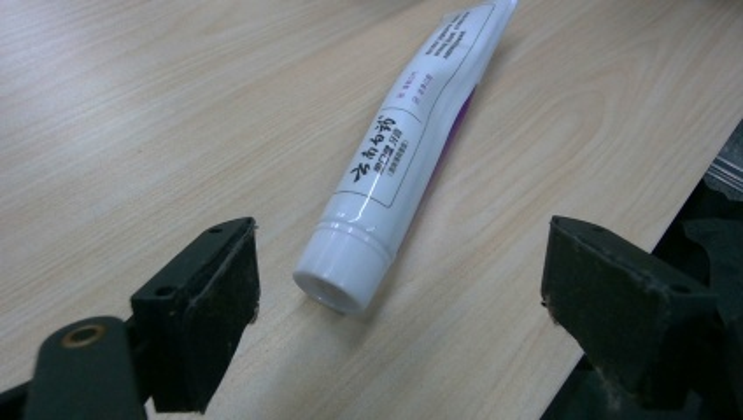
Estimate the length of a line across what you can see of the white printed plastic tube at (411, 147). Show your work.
Real size ≈ 2.9 cm
Edge pixels: (370, 127), (436, 160)
Size in pixels = √((436 − 370)² + (160 − 127)²) = 74 px
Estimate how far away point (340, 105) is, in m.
0.191
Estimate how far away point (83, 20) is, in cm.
21.5
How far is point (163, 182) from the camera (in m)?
0.159
